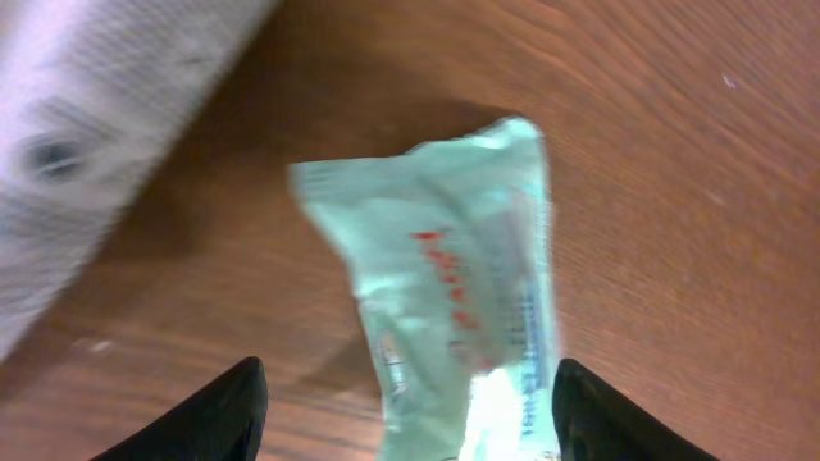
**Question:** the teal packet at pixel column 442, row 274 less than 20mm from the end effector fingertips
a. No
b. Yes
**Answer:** a

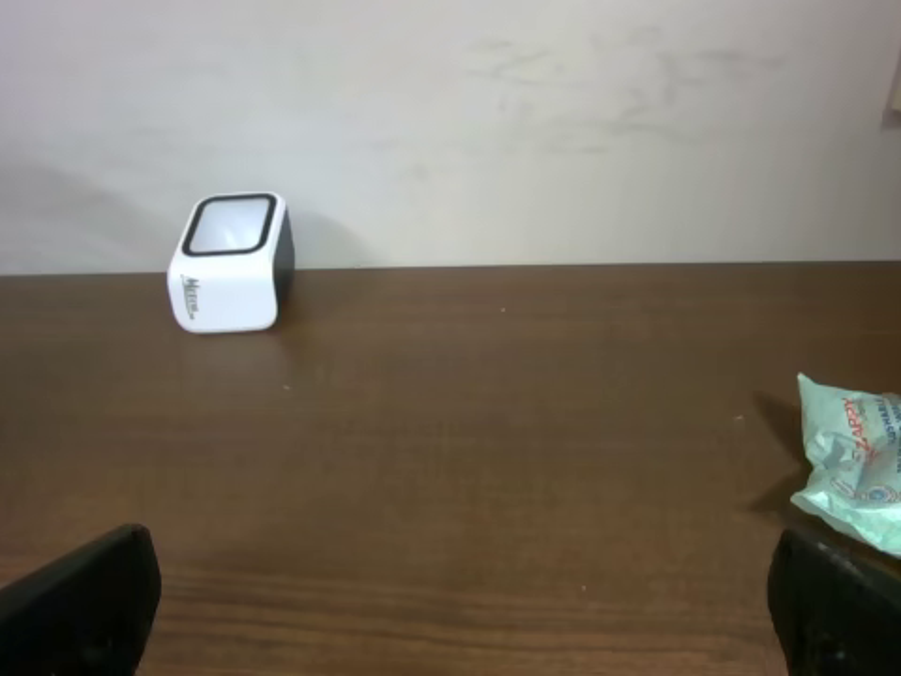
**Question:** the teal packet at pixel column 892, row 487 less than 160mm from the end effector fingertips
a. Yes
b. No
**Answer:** b

